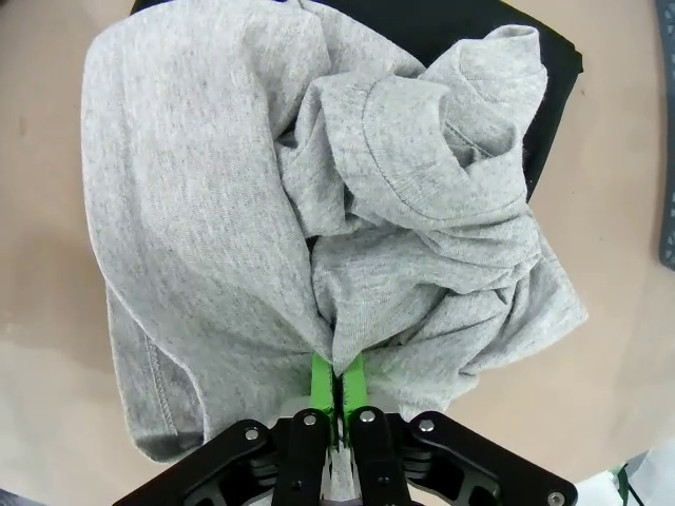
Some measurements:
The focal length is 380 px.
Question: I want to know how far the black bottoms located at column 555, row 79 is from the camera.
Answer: It's about 154 mm away.

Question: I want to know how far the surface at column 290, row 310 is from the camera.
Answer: It's about 124 mm away.

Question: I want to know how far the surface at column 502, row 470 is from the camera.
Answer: It's about 76 mm away.

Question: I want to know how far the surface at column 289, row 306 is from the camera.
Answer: It's about 124 mm away.

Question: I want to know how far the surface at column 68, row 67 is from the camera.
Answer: It's about 165 mm away.

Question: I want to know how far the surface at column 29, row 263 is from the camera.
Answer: It's about 201 mm away.

